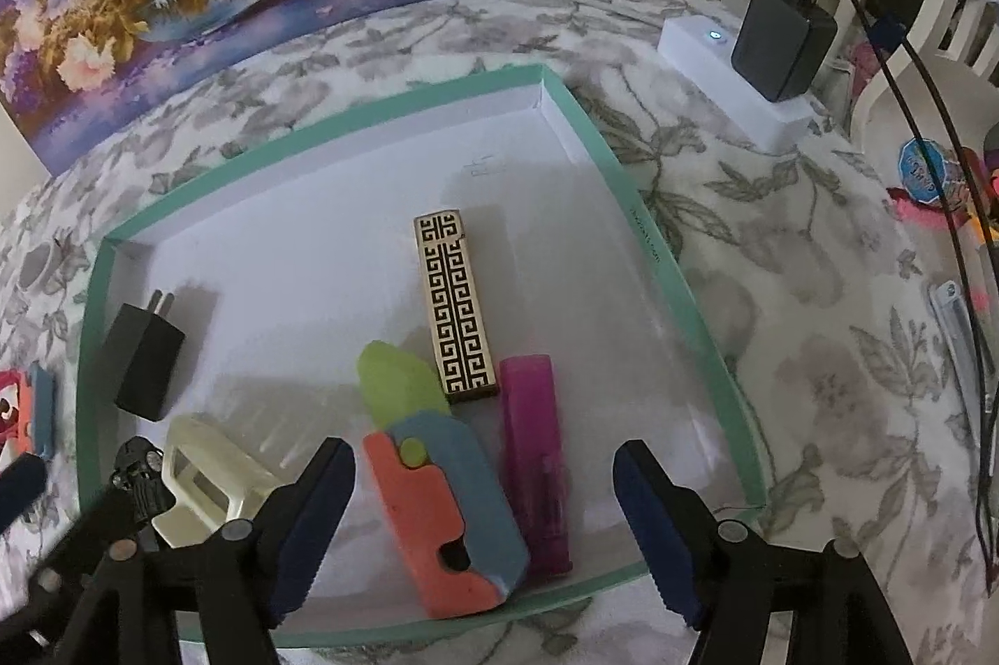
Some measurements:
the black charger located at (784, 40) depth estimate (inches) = 6
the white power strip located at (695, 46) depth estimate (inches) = 8
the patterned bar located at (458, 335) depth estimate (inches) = 6
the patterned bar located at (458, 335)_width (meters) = 0.02
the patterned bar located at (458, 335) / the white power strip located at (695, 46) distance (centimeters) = 24
